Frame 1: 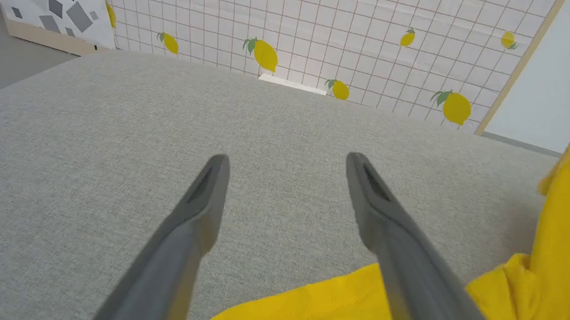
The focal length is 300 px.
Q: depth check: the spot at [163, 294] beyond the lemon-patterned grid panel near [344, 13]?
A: No
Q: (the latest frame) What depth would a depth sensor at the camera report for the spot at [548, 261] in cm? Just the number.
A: 18.5
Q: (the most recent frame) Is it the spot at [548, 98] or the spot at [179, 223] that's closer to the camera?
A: spot at [179, 223]
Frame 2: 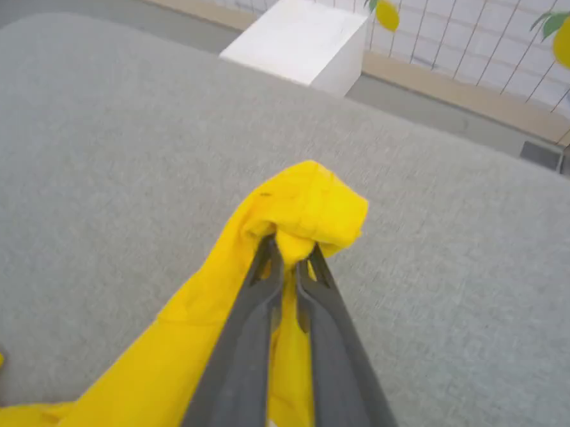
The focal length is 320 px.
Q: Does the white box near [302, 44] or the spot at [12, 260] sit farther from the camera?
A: white box near [302, 44]
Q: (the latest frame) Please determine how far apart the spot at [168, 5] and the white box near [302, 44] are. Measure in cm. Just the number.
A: 61.3
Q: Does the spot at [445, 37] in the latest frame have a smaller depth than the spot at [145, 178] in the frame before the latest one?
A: No
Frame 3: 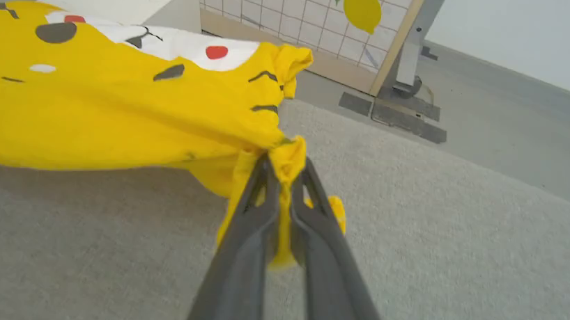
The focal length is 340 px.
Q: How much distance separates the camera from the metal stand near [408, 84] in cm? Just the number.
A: 74.8
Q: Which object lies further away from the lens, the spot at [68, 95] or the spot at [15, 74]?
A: spot at [15, 74]
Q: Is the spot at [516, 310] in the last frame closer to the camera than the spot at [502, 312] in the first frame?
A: No
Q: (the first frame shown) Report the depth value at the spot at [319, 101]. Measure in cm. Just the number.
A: 38.9
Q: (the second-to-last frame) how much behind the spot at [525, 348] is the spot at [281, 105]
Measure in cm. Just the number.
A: 10.1
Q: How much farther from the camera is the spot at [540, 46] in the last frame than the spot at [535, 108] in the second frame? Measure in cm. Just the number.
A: 13.9
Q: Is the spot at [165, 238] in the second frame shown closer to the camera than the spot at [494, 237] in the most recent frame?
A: Yes
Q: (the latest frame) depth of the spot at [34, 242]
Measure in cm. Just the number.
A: 18.6
